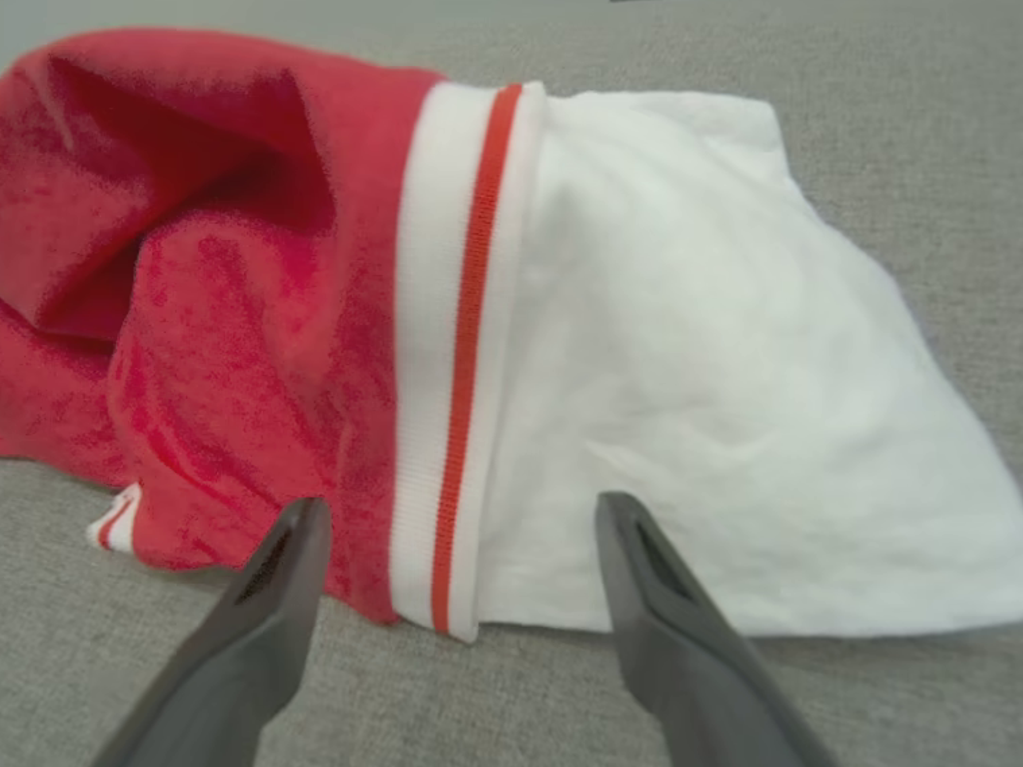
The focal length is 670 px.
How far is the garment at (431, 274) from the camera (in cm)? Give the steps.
Actual size ≈ 9.4 cm
Endpoints: (389, 619), (455, 86)
Size in pixels = sqrt((455 - 389)^2 + (619 - 86)^2) = 537 px
Depth = focal length * actual size / size in pixels = 670 * 9.4 / 537 = 11.7 cm
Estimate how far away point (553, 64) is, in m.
0.261
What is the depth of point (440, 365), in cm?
10.7
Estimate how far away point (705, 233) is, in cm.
10.0
